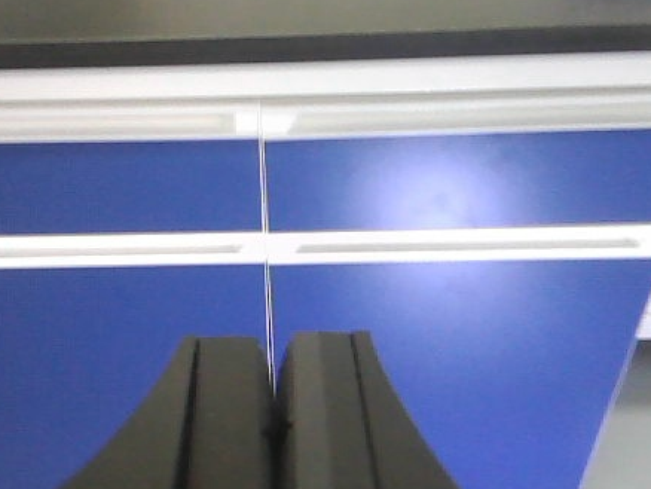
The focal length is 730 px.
Prompt: Is it more than 50 inches from the camera to the spot at pixel (x=523, y=43)? Answer yes or no.
Response: no

Prompt: please estimate depth for the spot at pixel (x=561, y=57)
Response: roughly 22.3 inches

Prompt: closer to camera: the spot at pixel (x=34, y=287) or the spot at pixel (x=196, y=31)?
Response: the spot at pixel (x=196, y=31)

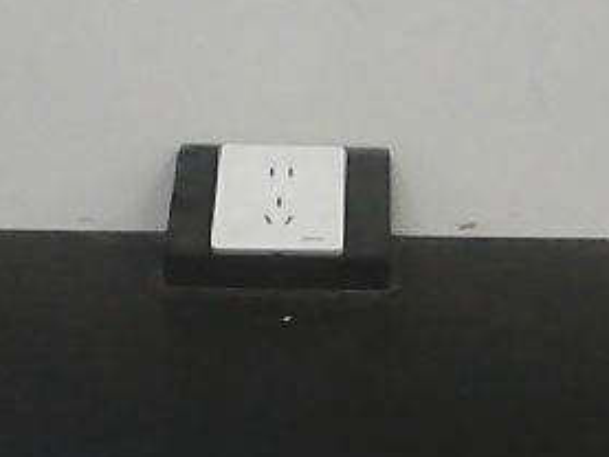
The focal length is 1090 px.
Prompt: Is it more than 20 inches from the camera to the spot at pixel (x=585, y=262)? Answer yes or no.
Response: yes

Prompt: please estimate depth for the spot at pixel (x=256, y=383)
Response: roughly 23.7 inches

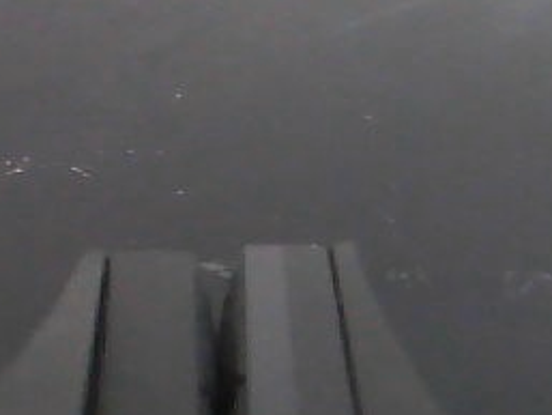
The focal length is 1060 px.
Prompt: Is it more than 8.6 inches from the camera to the spot at pixel (x=108, y=405)? Answer yes or no.
Response: no

Prompt: please estimate depth for the spot at pixel (x=35, y=315)
Response: roughly 11.4 inches

